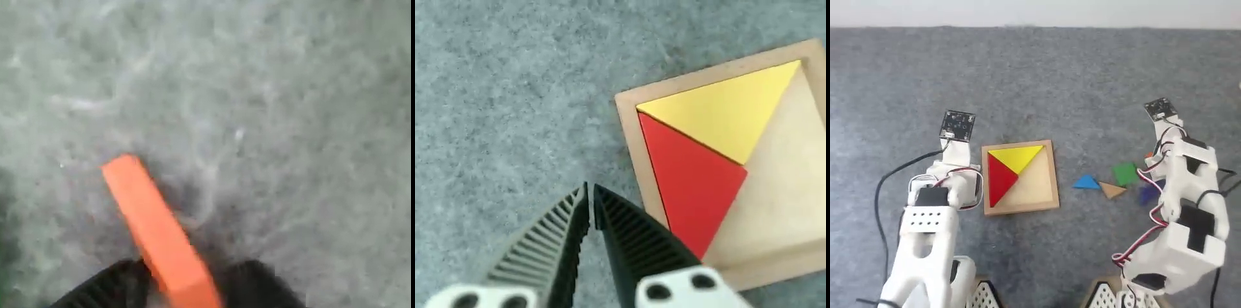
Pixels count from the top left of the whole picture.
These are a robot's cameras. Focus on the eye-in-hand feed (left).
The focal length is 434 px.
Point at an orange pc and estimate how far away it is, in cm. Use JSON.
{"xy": [155, 220], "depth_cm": 10.6}
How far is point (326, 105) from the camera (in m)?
0.11
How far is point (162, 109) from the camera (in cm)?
10.8
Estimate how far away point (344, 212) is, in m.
0.12
